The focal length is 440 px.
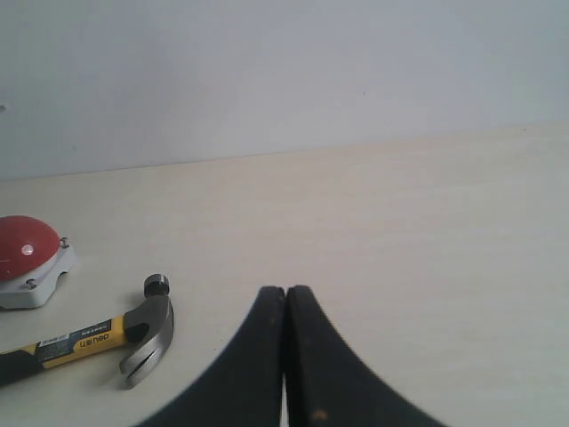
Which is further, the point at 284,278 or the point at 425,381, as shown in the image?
the point at 284,278

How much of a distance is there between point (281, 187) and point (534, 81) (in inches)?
15.37

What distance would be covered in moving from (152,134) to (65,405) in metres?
0.425

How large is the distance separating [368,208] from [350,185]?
0.199 feet

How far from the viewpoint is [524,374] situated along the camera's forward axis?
313mm

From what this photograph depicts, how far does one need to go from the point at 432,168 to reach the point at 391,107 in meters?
0.120

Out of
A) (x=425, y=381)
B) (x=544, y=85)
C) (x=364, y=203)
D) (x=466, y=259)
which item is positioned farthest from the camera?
(x=544, y=85)

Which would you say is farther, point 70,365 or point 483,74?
point 483,74

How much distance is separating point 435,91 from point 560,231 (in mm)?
274

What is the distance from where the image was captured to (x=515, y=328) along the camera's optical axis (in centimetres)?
34.8

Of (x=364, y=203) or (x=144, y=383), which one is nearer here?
(x=144, y=383)

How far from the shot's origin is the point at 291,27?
58.5 centimetres

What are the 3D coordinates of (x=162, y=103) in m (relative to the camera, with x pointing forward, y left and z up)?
(0.645, 0.177, 0.137)

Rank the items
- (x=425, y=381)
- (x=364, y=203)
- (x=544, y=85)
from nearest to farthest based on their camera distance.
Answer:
1. (x=425, y=381)
2. (x=364, y=203)
3. (x=544, y=85)

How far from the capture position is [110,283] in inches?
17.87

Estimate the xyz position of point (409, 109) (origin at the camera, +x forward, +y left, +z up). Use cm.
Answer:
(64.9, -18.6, 12.9)

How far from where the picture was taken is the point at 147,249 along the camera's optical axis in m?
0.499

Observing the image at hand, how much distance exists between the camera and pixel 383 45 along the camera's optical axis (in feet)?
1.963

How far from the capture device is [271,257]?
0.460m

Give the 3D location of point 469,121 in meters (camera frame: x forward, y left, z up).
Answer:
(0.659, -0.279, 0.113)

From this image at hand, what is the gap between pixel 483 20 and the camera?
1.907 feet

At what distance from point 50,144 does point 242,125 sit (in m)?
0.299

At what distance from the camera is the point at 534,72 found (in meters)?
0.619
